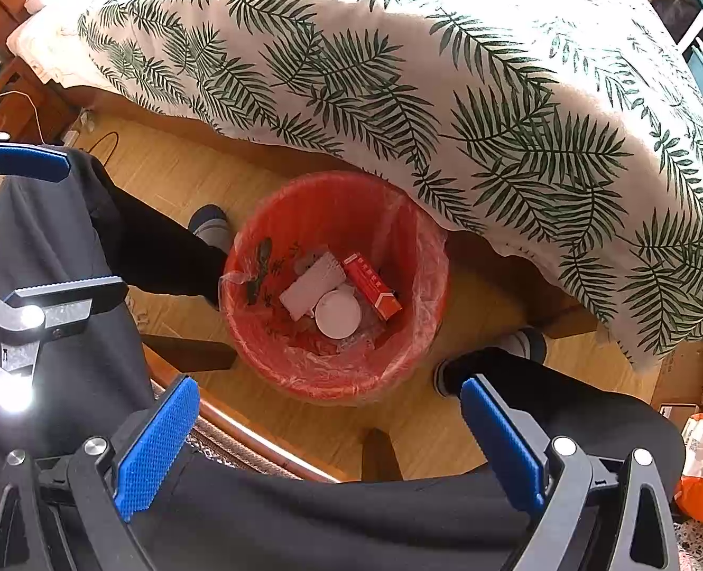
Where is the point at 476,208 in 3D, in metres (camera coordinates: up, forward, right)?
(0.084, 0.335, 0.139)

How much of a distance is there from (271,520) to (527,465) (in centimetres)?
12.8

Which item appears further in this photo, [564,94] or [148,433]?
[564,94]

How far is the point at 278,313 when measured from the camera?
0.559 meters

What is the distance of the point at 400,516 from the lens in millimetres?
133

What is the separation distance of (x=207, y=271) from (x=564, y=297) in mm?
682

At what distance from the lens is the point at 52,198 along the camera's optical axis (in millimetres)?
175

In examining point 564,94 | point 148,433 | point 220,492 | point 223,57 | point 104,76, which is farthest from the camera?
point 104,76

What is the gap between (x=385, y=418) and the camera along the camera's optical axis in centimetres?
65.1

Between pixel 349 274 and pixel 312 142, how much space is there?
0.271 m

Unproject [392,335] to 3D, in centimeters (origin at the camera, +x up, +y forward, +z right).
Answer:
(-8.0, 52.0, 6.7)

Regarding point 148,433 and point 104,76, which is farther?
point 104,76

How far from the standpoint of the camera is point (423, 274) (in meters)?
0.416

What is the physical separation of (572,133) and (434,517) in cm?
28.1

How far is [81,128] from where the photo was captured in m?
0.879

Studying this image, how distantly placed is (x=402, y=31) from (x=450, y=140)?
0.380 feet

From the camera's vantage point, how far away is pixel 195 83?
0.386 metres

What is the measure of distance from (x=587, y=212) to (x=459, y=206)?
150 mm

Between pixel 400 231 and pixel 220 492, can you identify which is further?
pixel 400 231

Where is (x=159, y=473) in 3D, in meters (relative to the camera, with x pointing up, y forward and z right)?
(-0.055, 0.071, -0.055)

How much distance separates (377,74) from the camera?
25.7 cm

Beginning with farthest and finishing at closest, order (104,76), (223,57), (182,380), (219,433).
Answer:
(104,76)
(223,57)
(219,433)
(182,380)

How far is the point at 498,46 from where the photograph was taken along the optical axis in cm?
18.2
